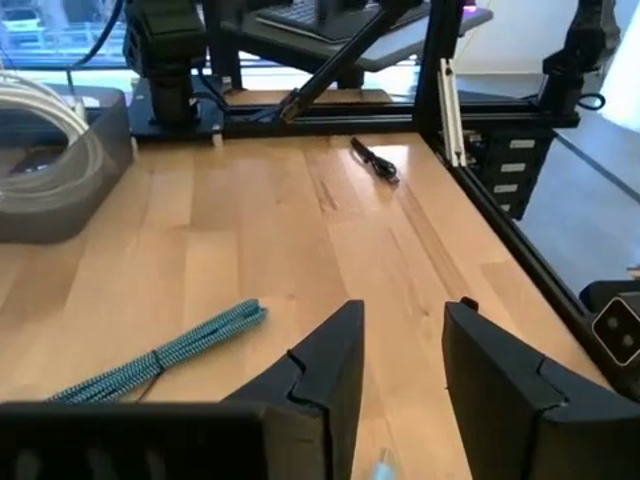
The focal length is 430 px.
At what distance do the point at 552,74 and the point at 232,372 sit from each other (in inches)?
26.42

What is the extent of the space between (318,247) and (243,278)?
0.083 metres

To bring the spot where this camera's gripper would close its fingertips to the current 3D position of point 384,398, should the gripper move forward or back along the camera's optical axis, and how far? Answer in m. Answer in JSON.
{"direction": "forward", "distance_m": 0.206}

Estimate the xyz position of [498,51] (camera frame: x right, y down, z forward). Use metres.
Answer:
(1.316, -1.396, 3.077)

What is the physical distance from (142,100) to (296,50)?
277 mm

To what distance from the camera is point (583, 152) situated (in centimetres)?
247.4

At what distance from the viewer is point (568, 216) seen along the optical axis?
1.957 metres

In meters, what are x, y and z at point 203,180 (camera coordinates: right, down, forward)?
(-0.138, -0.071, 0.533)

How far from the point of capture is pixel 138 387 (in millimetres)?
318

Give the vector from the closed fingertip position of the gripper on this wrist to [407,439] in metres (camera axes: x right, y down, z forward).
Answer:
(0.039, 0.117, 0.182)

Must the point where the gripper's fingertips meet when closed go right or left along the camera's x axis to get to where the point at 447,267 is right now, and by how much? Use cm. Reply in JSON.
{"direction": "right", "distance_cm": 10.9}

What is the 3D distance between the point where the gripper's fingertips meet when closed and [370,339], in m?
0.256

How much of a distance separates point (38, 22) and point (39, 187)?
3.137 metres

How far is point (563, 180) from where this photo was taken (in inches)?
87.28

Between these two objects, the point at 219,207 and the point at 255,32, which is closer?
the point at 219,207

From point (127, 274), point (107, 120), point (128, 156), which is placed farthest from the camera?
point (128, 156)

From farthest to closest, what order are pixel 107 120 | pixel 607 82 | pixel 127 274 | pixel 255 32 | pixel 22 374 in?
pixel 607 82
pixel 255 32
pixel 107 120
pixel 127 274
pixel 22 374

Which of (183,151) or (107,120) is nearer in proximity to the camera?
(107,120)

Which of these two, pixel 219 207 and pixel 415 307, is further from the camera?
pixel 219 207

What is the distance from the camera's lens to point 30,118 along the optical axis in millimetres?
543

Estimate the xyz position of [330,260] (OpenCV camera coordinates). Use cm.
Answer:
(1.1, 2.1, 42.9)

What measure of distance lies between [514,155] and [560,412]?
2.407 feet

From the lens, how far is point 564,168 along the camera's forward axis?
7.629 ft

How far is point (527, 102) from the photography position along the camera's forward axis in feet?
2.339

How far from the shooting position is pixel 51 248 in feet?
1.417

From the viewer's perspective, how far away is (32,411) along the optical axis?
37 mm

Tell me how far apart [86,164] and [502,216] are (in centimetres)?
45.1
